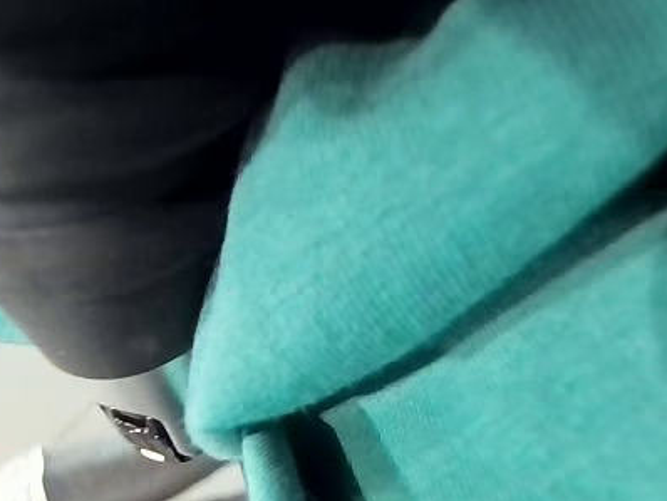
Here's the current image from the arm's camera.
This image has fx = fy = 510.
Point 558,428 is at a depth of 2.9 in.
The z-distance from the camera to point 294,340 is 2.5 in.
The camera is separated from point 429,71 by 2.5 in.
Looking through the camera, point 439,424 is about 2.4 in away.
